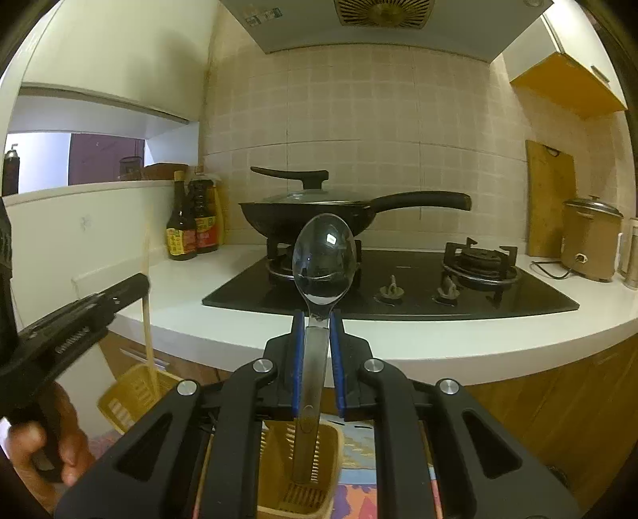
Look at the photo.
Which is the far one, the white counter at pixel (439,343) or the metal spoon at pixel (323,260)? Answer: The white counter
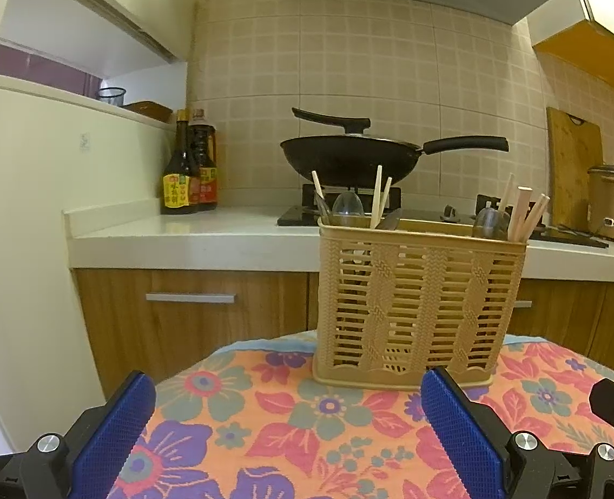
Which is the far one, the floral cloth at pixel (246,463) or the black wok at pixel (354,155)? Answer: The black wok
